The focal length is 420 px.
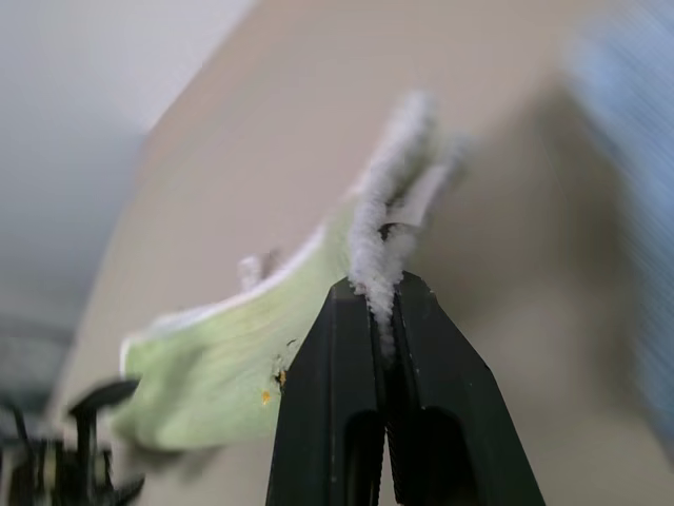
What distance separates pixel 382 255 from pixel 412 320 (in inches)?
0.78

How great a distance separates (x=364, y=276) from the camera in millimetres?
82

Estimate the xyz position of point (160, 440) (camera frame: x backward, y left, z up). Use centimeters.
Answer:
(-31.8, 13.2, -14.5)

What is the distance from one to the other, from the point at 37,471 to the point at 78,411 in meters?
0.04

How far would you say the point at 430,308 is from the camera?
0.243 feet

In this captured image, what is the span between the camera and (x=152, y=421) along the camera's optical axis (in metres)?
0.32

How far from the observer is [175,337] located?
0.32 meters

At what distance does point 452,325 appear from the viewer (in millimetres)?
71

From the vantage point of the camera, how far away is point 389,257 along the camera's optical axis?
0.09 meters

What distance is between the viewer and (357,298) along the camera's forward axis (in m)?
0.08

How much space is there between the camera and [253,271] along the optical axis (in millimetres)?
323

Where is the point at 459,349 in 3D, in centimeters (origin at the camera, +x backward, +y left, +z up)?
(-6.7, -2.1, -1.6)

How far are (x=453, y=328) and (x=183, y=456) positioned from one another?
316 millimetres

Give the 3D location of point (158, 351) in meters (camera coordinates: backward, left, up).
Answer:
(-0.331, 0.138, -0.079)

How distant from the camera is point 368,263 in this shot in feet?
0.28
